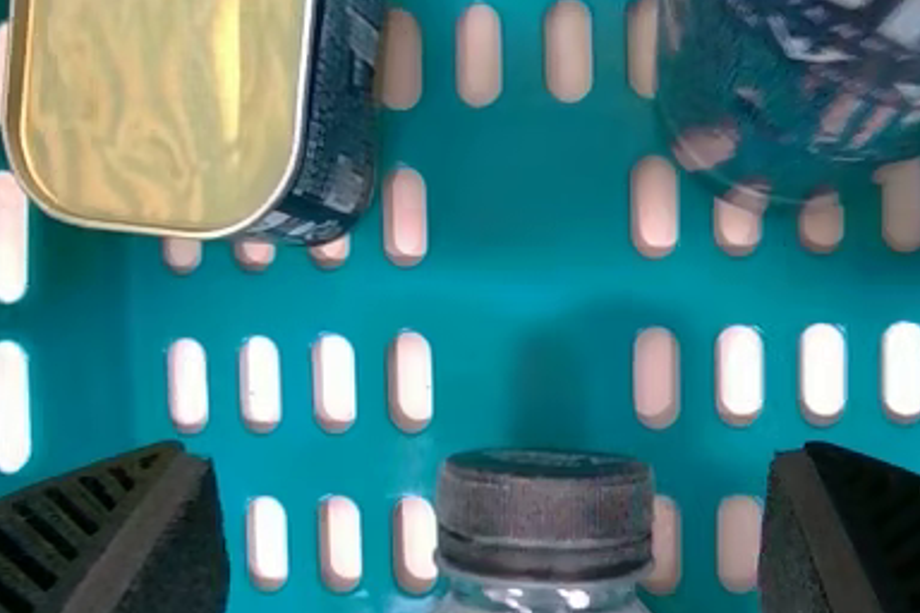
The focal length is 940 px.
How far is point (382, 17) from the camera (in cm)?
19.8
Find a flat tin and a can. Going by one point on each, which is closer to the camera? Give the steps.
Flat tin: at (185, 27), depth ≈ 16.4 cm
Can: at (844, 41), depth ≈ 9.2 cm
Comparison: 9.2 < 16.4
Answer: can
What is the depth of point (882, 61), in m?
0.092
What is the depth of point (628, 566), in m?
0.163
